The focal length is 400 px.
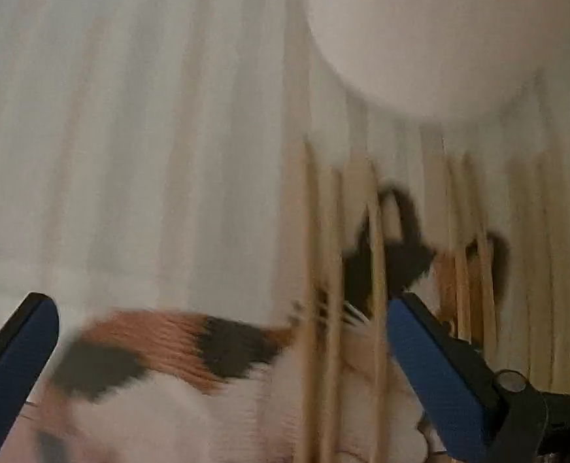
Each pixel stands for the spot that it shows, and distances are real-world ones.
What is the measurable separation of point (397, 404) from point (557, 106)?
0.22 meters

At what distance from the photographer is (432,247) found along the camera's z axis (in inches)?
8.55

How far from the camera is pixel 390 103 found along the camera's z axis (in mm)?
211

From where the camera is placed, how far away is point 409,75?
0.592 ft

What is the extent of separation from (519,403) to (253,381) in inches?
6.19

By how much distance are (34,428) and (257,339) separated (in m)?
0.16

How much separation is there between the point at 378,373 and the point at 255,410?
6.8 cm

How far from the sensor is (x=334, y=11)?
0.596 feet

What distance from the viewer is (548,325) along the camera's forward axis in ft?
0.69

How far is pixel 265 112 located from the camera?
22.7 cm

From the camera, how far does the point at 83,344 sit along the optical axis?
0.21 meters

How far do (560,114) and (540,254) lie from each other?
0.10 metres

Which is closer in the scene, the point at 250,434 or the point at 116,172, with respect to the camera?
the point at 250,434

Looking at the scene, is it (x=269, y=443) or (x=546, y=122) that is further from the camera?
(x=546, y=122)

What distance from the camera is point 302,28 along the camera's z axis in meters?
0.24

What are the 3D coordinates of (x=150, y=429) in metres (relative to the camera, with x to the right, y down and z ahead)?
(-0.071, 0.115, 0.199)

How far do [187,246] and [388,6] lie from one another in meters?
0.16

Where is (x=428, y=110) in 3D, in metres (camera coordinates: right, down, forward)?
(0.080, -0.063, 0.204)

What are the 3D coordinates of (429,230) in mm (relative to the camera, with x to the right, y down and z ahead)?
(82, 1, 219)

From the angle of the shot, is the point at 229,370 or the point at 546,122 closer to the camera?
the point at 229,370

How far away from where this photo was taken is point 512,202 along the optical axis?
22.1 centimetres
